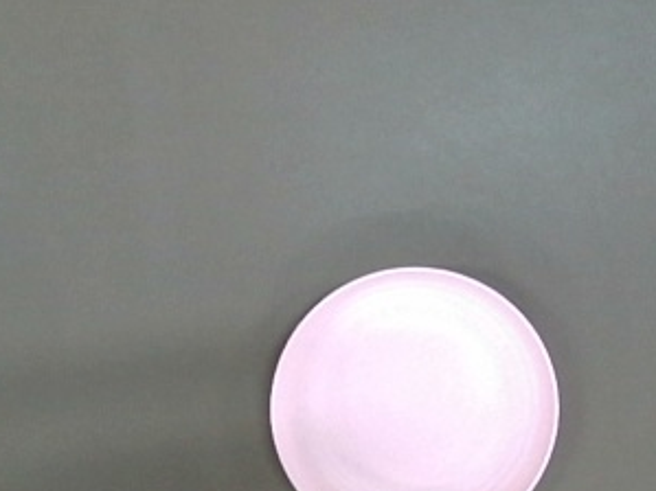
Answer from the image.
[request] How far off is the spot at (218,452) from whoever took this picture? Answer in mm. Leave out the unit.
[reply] 608
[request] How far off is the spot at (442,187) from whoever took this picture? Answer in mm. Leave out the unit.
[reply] 590
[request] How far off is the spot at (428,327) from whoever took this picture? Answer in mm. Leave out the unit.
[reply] 590
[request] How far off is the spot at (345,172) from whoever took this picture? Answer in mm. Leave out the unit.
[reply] 594
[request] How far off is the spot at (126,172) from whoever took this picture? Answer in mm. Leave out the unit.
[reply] 603
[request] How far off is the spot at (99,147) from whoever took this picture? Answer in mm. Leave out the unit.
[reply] 604
